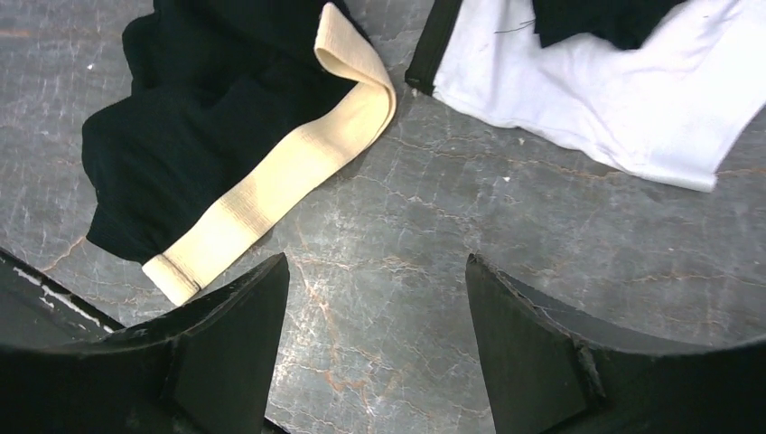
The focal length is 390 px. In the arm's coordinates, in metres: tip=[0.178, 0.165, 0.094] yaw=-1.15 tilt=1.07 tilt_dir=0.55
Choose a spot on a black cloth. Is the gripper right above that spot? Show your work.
Black cloth: at (621, 20)
Going straight down, the gripper lands at: (411, 269)
Error right in the image ≈ 0.119 m
Error up in the image ≈ 0.132 m
Image right, in the arm's axes = (cos(yaw), sin(yaw)) = (cos(-1.15), sin(-1.15)) = (0.408, -0.913)
Image up, in the arm's axes = (-sin(yaw), cos(yaw)) = (0.913, 0.408)
Move = error right × image right + error up × image up = 0.119 × (0.408, -0.913) + 0.132 × (0.913, 0.408) = (0.169, -0.055) m
Goal = tip + move = (0.178, 0.165) + (0.169, -0.055) = (0.347, 0.110) m
Length of the move = √(0.169² + (-0.055)²) = 0.178 m
Lined up (within 0.02 m)? 0.178 ≥ 0.02, so no
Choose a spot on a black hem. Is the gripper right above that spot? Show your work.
Black hem: at (445, 23)
Going straight down, the gripper lands at: (411, 269)
Error right in the image ≈ 0.025 m
Error up in the image ≈ 0.152 m
Image right, in the arm's axes = (cos(yaw), sin(yaw)) = (cos(-1.15), sin(-1.15)) = (0.408, -0.913)
Image up, in the arm's axes = (-sin(yaw), cos(yaw)) = (0.913, 0.408)
Move = error right × image right + error up × image up = 0.025 × (0.408, -0.913) + 0.152 × (0.913, 0.408) = (0.149, 0.039) m
Goal = tip + move = (0.178, 0.165) + (0.149, 0.039) = (0.327, 0.204) m
Length of the move = √(0.149² + 0.039²) = 0.154 m
Lined up (within 0.02 m)? 0.154 ≥ 0.02, so no
